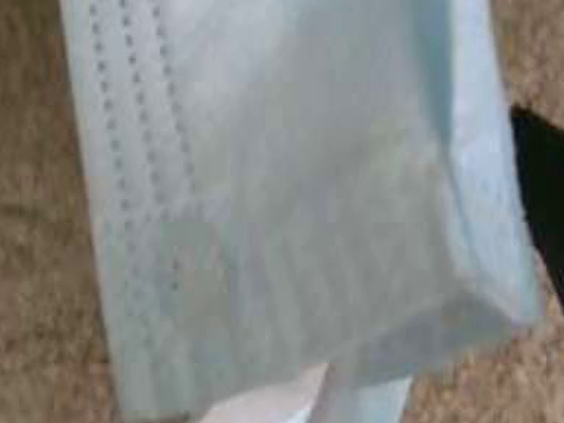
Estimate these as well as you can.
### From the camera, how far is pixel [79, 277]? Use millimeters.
121mm.

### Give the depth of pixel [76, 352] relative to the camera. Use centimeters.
12.4cm.

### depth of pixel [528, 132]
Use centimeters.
12.3cm.

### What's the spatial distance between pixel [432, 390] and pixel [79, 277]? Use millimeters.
70mm.

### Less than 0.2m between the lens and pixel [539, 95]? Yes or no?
Yes.

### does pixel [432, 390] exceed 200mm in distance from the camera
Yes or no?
No.

